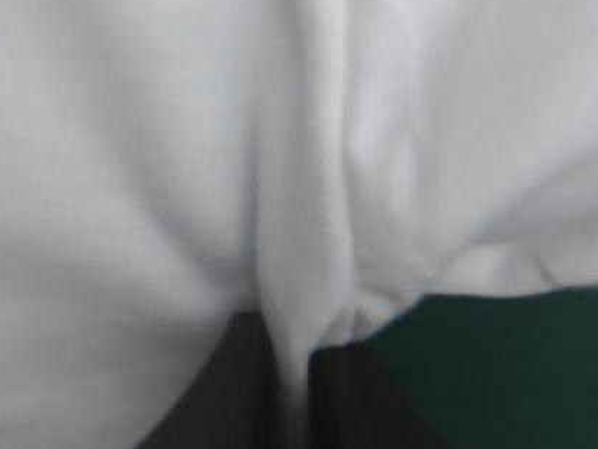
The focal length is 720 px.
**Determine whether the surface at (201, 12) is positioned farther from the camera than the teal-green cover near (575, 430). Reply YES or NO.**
NO

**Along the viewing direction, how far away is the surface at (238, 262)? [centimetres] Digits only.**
11.3

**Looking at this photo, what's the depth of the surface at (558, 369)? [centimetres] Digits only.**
11.9

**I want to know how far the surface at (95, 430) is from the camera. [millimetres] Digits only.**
126

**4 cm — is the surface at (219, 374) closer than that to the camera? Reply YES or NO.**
NO

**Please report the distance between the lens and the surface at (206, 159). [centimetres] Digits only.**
10.4

